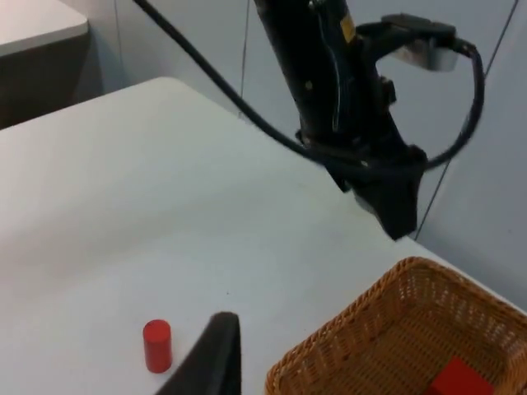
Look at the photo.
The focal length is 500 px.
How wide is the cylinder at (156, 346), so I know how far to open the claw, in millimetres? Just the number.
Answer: 27
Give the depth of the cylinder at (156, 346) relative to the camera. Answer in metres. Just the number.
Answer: 0.517
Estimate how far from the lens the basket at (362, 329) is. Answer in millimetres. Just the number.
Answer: 581
